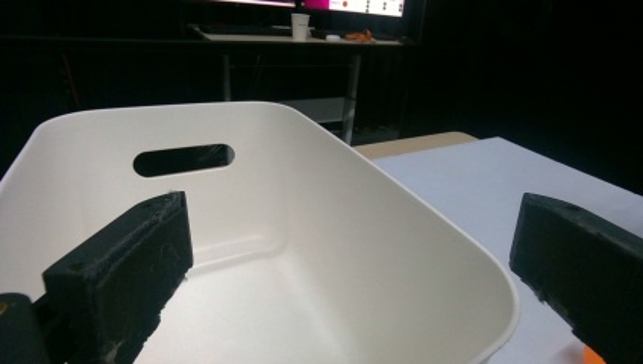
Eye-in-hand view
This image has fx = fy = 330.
nearer the camera? the point at (x=50, y=182) or the bin near (x=304, y=228)
Answer:
The nearer one is the point at (x=50, y=182).
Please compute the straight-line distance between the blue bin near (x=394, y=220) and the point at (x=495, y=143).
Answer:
I can't spot any blue bin.
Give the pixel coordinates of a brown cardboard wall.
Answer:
The camera can't see the brown cardboard wall from here.
